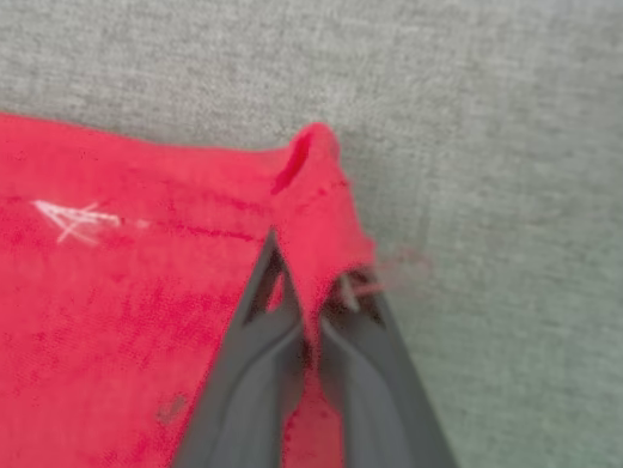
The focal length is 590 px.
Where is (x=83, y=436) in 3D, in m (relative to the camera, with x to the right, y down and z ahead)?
(-0.047, 0.041, 0.120)

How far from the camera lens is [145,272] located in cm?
11.5

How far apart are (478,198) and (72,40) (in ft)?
0.302

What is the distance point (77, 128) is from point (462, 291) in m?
0.084

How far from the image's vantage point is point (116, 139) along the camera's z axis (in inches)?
4.59

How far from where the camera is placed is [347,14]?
0.113 meters

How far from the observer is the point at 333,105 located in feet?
0.371

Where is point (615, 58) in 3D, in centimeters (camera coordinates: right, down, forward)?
(5.6, -3.2, 10.5)

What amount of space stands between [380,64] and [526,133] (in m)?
0.030

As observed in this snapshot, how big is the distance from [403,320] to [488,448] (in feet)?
0.090

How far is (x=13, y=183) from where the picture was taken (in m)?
0.121

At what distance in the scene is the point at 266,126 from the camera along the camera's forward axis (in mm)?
116

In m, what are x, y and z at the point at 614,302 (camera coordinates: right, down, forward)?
(0.054, 0.012, 0.104)

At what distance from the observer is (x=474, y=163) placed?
109 millimetres

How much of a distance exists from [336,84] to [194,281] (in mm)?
47

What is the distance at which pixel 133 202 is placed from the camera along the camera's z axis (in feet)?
0.379

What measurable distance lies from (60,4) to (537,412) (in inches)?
5.05

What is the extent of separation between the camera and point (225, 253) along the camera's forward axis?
0.364ft
